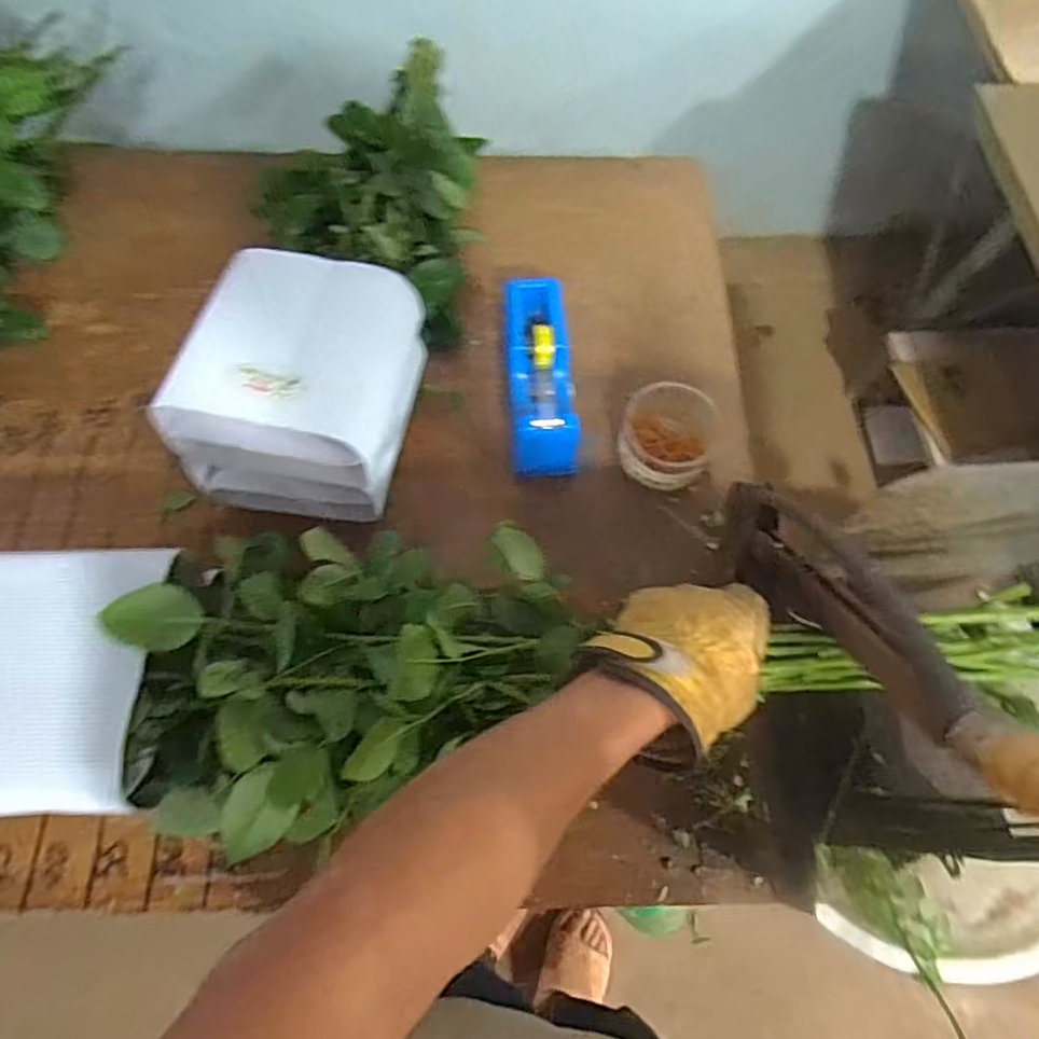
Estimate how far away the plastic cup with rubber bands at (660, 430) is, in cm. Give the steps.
Edge pixels: (667, 381), (667, 492)
Physical span ~ 12.4 cm
Span in the image = 492 - 381 = 111 px
Focal length ~ 660 px
Depth = focal length * physical span / span in the image = 660 * 12.4 / 111 = 73.7 cm
